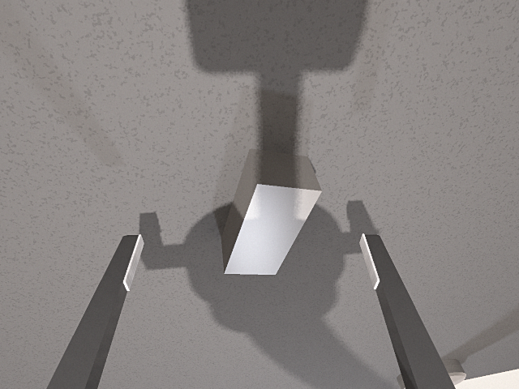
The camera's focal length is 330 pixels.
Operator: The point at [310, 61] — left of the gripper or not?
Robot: no
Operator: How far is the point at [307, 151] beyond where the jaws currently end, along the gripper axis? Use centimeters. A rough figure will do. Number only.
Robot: 3
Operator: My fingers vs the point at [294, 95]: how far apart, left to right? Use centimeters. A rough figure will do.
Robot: right by 2
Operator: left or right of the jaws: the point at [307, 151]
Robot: right
